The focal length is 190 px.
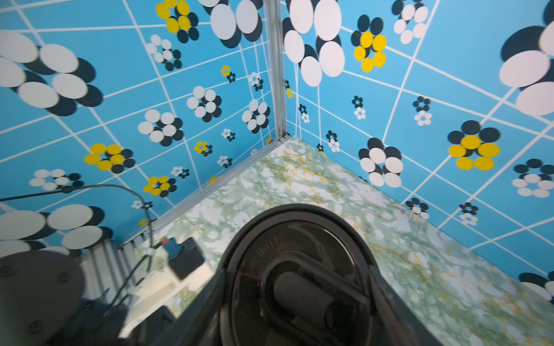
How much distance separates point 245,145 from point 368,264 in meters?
0.770

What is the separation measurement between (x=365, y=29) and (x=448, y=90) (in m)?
0.224

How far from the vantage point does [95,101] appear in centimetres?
42.4

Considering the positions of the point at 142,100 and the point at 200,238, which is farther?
the point at 200,238

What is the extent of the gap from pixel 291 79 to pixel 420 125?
0.438 meters

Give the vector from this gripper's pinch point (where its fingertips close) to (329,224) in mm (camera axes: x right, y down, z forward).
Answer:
(22, -24, 7)

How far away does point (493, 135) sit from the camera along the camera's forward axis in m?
0.394

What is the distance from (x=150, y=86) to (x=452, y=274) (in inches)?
36.17

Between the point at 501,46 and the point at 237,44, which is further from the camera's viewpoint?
the point at 237,44

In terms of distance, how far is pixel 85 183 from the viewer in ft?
1.577

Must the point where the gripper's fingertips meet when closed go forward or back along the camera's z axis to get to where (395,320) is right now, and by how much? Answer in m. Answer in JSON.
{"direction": "back", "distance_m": 0.036}

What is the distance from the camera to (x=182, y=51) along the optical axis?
0.494m

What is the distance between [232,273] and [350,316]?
0.055 m

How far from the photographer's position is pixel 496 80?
1.153 ft

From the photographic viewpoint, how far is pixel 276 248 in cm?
9.9

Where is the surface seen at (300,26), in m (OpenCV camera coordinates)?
(0.036, -0.395, 0.572)

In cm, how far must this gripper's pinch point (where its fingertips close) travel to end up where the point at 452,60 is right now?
49.8

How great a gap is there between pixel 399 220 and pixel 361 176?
184mm

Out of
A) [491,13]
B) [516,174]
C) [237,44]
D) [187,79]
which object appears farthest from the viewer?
[237,44]

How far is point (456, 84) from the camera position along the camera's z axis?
1.294 ft

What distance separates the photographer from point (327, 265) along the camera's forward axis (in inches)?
3.67

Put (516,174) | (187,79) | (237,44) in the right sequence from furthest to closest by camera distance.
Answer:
(237,44) > (187,79) > (516,174)

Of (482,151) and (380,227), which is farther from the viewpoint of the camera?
(380,227)

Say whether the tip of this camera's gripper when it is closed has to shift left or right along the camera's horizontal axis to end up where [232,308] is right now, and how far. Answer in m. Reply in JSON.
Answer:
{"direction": "left", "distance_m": 0.025}

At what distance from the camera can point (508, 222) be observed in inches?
17.80

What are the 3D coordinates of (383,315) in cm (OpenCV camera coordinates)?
(3.2, 4.6, 6.5)

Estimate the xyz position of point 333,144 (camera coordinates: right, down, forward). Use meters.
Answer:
(0.171, -0.086, 0.729)
